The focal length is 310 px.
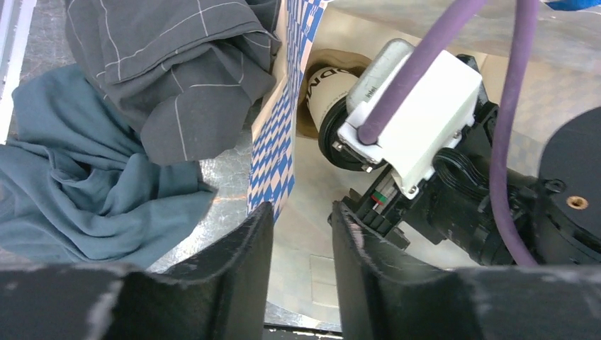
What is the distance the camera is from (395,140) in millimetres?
140

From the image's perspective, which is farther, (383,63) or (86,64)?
(86,64)

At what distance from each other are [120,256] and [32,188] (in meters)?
0.103

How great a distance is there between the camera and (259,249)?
105 millimetres

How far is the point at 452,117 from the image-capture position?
13.8cm

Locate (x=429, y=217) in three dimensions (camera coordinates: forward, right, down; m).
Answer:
(0.194, 0.079, 0.030)

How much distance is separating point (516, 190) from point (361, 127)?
8.7cm

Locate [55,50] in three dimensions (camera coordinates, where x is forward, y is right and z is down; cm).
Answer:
(36.6, -30.1, -14.5)

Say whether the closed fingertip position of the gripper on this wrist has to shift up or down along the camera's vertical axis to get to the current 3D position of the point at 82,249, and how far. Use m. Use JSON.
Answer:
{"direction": "down", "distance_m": 0.053}

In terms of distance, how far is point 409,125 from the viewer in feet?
0.455

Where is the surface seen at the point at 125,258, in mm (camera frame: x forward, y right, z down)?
(293, -173, 85)

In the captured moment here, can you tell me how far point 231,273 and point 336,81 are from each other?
278 mm

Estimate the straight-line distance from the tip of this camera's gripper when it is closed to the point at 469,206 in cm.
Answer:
9.3

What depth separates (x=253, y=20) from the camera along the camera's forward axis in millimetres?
301

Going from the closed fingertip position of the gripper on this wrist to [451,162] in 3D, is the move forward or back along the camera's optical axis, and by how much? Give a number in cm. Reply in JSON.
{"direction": "forward", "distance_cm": 1.9}

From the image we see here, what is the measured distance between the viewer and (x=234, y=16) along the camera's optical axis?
29.8cm

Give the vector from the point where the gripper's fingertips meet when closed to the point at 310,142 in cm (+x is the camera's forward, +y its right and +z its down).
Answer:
(23.2, 0.8, -5.5)

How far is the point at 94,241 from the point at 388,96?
0.287 metres

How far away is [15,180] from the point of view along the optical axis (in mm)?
292

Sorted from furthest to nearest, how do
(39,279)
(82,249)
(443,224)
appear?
(82,249) → (443,224) → (39,279)

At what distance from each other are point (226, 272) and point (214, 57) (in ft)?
0.871

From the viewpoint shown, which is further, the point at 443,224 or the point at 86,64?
the point at 86,64

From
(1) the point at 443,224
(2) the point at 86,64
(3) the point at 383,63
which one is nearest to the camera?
(3) the point at 383,63

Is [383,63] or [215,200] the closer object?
[383,63]

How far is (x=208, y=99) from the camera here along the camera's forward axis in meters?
0.298

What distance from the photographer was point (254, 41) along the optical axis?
290 millimetres

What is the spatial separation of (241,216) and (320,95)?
0.640 feet
